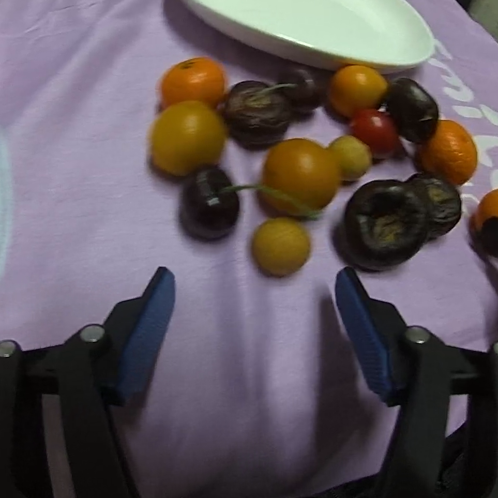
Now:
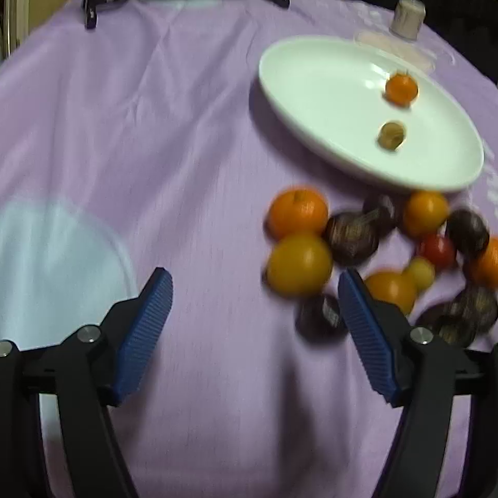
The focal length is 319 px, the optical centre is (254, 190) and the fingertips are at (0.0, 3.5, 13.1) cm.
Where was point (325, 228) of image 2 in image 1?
[222, 99]
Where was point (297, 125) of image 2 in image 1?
[206, 9]
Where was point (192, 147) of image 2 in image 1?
[89, 40]
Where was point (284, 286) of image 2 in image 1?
[162, 161]
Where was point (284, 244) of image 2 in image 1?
[165, 112]
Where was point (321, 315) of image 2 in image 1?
[198, 190]
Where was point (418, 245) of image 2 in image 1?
[348, 124]
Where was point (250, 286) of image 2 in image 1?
[133, 171]
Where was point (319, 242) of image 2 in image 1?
[210, 110]
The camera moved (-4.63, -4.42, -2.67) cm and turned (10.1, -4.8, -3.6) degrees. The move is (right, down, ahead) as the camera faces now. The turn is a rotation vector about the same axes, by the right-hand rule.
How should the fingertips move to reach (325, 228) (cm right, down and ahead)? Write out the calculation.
In image 1: (222, 99)
Lens distortion: small
Without the rotation = (222, 99) rotated by (-10.1, 4.8, 3.6) degrees = (253, 157)
Parallax in x = 253 − 325 = -72 px
Pixels from centre = 253 − 254 = -1 px
Depth = (focal length × move right − pixels from centre × move ahead) ÷ parallax = (319 × (-4.63) − (-1) × (-2.67)) ÷ (-72) = (-1476.97 − 2.67) ÷ (-72) = -1479.64 ÷ (-72) = 20.6 cm
Right of the camera = (x − centre x) × depth ÷ focal length = (325 − 254) × 20.6 ÷ 319 = 4.6 cm
Down from the camera = (y − centre y) × depth ÷ focal length = (228 − 190) × 20.6 ÷ 319 = 2.5 cm
Offset = (right, down, depth) − fingertips = (4.6, 2.5, 20.6) − (0.0, 3.5, 13.1) = (4.6, -1.0, 7.5) cm
Is that point where the fingertips would close? no
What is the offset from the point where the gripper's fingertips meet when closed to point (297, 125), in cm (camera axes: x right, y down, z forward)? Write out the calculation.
In image 1: (206, 9)
Lens distortion: too large to triangulate
Depth by eye ≈ 23.7 cm
Right of the camera = (x − centre x) × depth ÷ focal length = (297 − 254) × 23.7 ÷ 319 = 3.2 cm
Down from the camera = (y − centre y) × depth ÷ focal length = (125 − 190) × 23.7 ÷ 319 = -4.8 cm
Offset = (right, down, depth) − fingertips = (3.2, -4.8, 23.7) − (0.0, 3.5, 13.1) = (3.2, -8.3, 10.6) cm
Is that point where the fingertips would close? no
